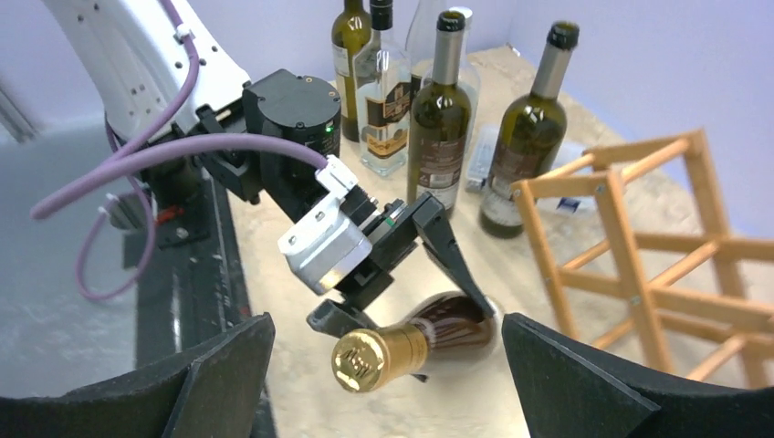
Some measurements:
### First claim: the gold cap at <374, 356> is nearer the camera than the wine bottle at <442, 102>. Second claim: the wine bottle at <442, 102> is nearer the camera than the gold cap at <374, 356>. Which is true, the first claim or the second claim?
the first claim

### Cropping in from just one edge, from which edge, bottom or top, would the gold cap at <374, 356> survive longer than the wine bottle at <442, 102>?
top

